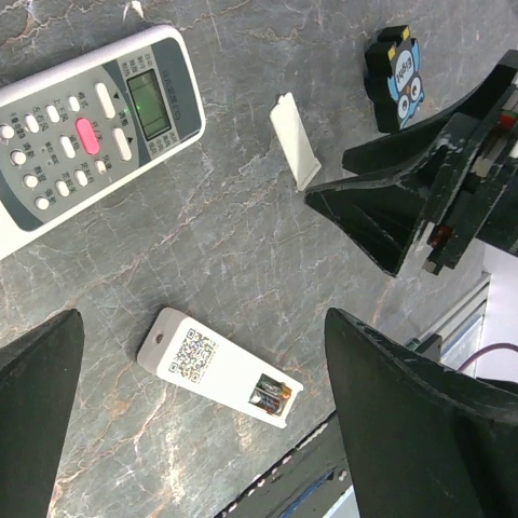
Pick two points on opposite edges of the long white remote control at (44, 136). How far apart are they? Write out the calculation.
Physical size ≈ 5.3 cm
Edges: (22, 80), (76, 213)
Size in pixels = √((76 − 22)² + (213 − 80)²) = 144 px
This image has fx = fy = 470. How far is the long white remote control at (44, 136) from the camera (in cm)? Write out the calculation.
Depth = focal length × physical size / size in pixels = 470 × 5.3 / 144 = 17.3 cm
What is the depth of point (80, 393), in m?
0.23
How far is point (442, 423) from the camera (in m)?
0.07
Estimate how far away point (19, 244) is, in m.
0.18
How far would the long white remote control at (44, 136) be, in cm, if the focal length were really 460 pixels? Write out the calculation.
Depth = focal length × physical size / size in pixels = 460 × 5.3 / 144 = 16.9 cm
